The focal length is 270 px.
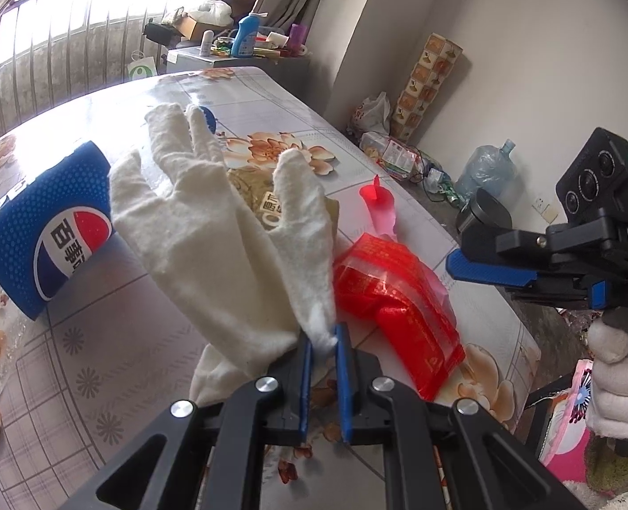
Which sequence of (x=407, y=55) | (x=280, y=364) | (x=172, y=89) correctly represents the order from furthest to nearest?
(x=407, y=55)
(x=172, y=89)
(x=280, y=364)

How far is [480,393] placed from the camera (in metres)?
0.133

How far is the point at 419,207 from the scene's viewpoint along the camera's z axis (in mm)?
250

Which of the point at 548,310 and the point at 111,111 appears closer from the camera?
the point at 111,111

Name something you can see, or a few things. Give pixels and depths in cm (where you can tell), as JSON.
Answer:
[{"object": "tan wrapper", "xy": [271, 200]}, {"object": "red snack wrapper", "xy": [397, 307], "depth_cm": 14.1}, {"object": "cluttered cabinet", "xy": [242, 64]}, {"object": "water jug", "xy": [488, 169]}, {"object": "floral table", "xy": [111, 368], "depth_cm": 9.1}, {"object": "Pepsi bottle", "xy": [49, 231]}]

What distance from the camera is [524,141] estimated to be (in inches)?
42.31

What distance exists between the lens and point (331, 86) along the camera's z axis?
44.97 inches

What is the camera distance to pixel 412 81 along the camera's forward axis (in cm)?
119.7

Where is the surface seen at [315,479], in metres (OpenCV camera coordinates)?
(0.000, 0.096, 0.088)

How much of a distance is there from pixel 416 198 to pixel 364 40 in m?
0.834

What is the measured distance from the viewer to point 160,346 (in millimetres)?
107

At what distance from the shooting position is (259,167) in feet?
0.692

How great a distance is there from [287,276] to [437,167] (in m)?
1.636

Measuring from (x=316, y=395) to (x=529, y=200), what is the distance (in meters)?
1.700

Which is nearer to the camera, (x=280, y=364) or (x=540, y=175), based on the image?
(x=280, y=364)

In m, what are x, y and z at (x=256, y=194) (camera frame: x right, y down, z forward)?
(-0.035, -0.037, 0.159)

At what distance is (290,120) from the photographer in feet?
0.949

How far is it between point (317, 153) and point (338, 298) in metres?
0.162
